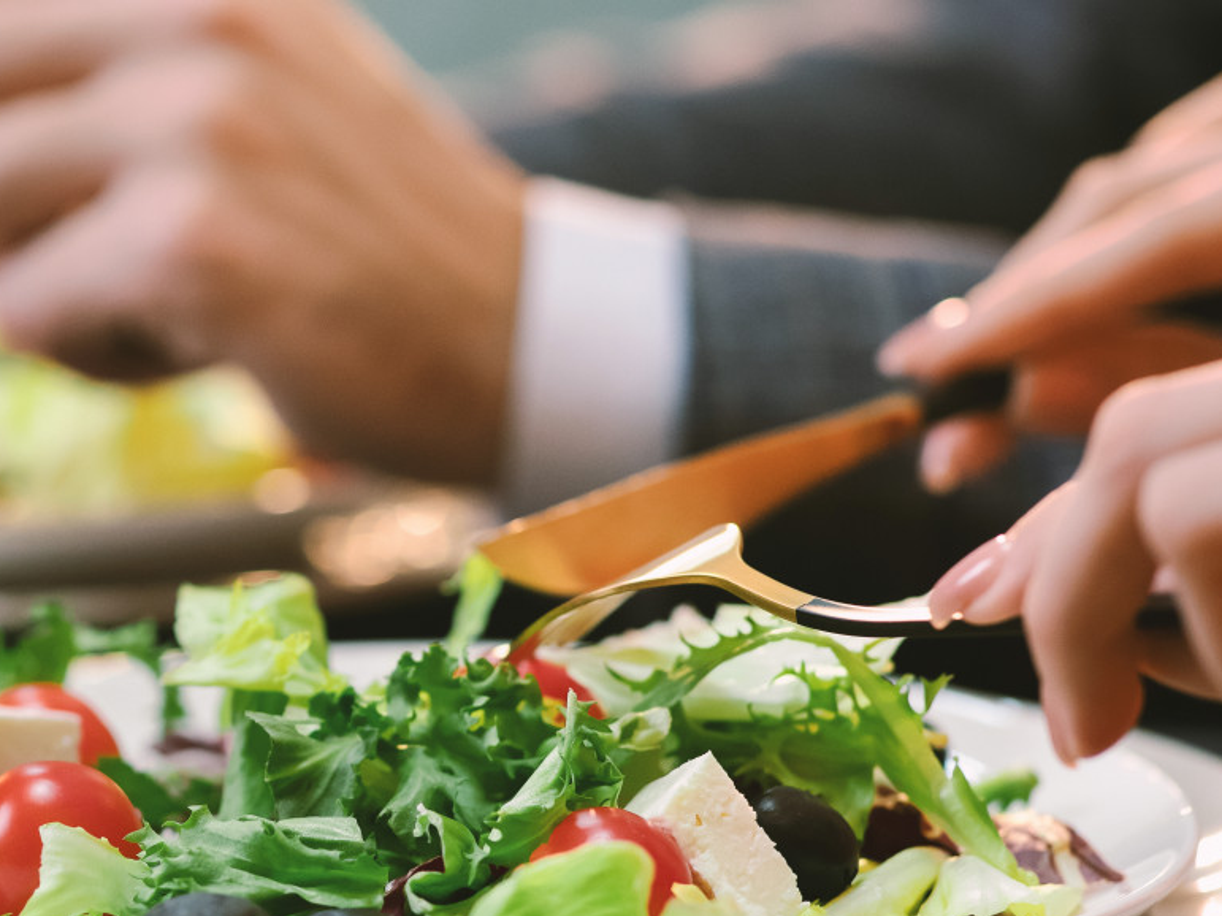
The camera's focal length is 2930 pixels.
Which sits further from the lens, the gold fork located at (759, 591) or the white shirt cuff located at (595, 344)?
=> the white shirt cuff
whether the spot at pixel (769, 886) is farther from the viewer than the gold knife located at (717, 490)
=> no
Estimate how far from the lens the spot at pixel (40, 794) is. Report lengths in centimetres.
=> 43.3 centimetres
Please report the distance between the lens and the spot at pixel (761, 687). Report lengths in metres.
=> 0.456 metres
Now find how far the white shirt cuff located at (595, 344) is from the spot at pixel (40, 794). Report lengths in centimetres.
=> 29.1 centimetres
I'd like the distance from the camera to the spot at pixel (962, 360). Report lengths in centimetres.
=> 52.4 centimetres
